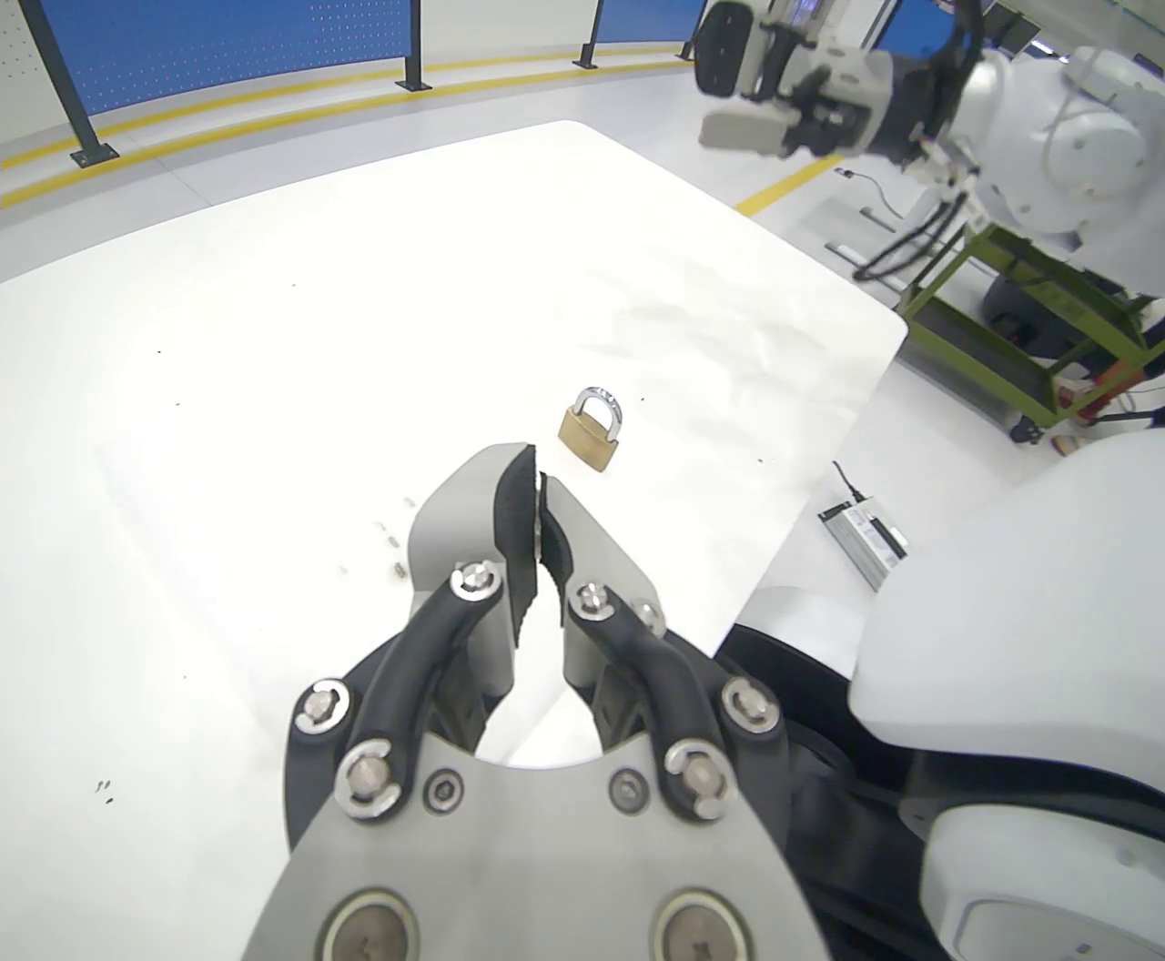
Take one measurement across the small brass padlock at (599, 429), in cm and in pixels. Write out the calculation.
Actual span ≈ 4.2 cm
Opposite edges: (570, 407), (617, 443)
Span in the image = √((617 - 570)² + (443 - 407)²) = 59 px
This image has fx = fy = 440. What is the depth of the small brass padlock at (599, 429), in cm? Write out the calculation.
Depth = focal length × actual span / span in the image = 440 × 4.2 / 59 = 31.3 cm
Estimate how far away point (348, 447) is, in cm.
29.9
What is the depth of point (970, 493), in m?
1.356
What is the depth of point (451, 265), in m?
0.424
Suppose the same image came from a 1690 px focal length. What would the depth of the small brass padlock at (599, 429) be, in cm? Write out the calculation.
Depth = focal length × actual span / span in the image = 1690 × 4.2 / 59 = 120.3 cm
